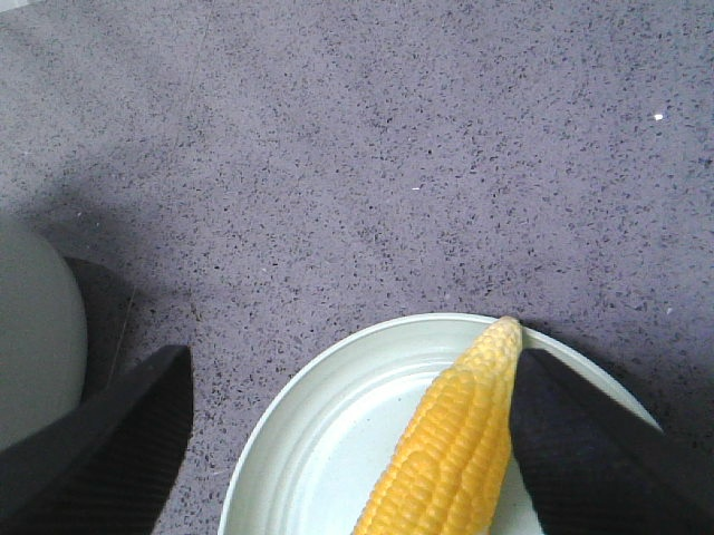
> What distance separates the spot at pixel (330, 389) from the camera? (in cm) Reply in plain English.
27.1 centimeters, roughly.
> What distance separates the spot at pixel (22, 104) from the camera? (in cm) Reply in plain English.
50.9 centimeters, roughly.
> What distance separates the spot at pixel (176, 244) from the camera? (in cm) Reply in plain English.
37.2 centimeters, roughly.
> What distance separates the spot at pixel (205, 113) from the camera? (in cm) Reply in plain English.
42.1 centimeters, roughly.
> What distance separates the spot at pixel (157, 192) from the camera? (in cm) Reply in plain English.
40.1 centimeters, roughly.
> What distance separates the spot at pixel (588, 363) from the camera? (in cm) Reply in plain English.
22.4 centimeters, roughly.
> In three-dimensional space, how far apart are the spot at pixel (588, 363) and the spot at pixel (485, 135)? (in cm) Reply in plain English.
It's about 15.5 centimeters.
